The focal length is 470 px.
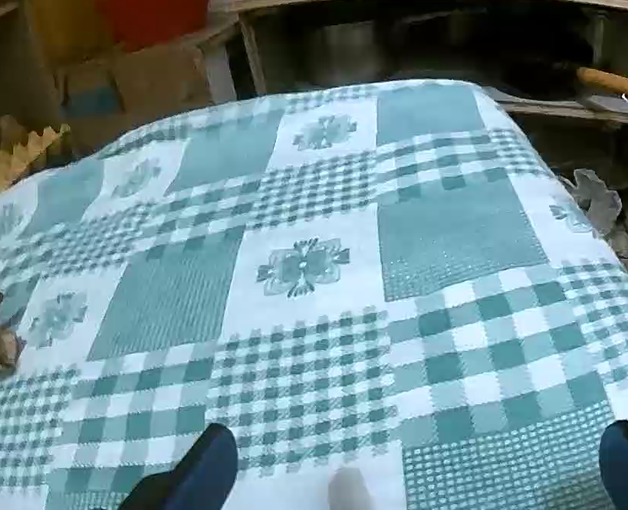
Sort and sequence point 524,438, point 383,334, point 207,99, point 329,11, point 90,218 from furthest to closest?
point 329,11 > point 207,99 > point 90,218 > point 383,334 > point 524,438

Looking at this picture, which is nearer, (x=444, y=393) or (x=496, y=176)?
(x=444, y=393)

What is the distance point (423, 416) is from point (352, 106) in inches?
10.94

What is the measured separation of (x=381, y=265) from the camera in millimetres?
230

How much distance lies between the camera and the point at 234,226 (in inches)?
11.28

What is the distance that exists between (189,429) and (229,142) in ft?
0.825

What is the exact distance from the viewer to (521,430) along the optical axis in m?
0.146

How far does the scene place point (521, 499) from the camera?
0.415ft

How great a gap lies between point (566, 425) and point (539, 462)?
1.8cm

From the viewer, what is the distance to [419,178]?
280mm

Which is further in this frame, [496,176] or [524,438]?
[496,176]

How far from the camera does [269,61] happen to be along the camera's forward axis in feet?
2.473

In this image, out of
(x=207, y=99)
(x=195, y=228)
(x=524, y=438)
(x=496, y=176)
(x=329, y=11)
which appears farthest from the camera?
(x=329, y=11)

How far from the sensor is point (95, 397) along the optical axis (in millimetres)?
206

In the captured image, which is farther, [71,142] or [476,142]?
[71,142]

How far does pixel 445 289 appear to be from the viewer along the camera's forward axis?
207 mm

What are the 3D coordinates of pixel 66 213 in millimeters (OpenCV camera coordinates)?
(-213, -38, 362)

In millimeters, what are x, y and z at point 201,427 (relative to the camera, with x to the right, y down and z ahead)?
(-49, 69, 182)

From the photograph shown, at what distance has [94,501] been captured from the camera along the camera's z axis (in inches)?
6.40

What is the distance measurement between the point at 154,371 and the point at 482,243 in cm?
17.1

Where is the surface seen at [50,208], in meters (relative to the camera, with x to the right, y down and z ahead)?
(-0.239, -0.044, 0.376)

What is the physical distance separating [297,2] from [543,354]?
2.090 ft

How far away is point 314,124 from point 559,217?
21.0 cm
